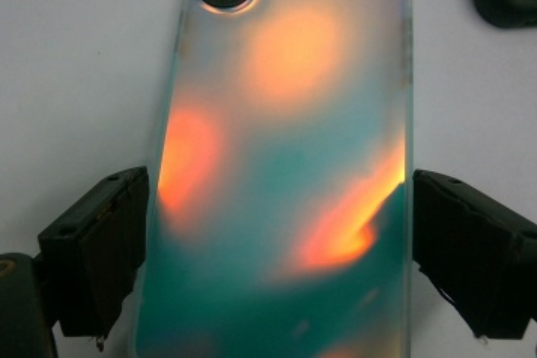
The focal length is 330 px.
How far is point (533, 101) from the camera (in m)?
0.107
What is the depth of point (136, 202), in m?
0.078
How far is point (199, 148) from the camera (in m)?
0.087
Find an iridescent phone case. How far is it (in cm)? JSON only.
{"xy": [276, 276], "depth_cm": 8.1}
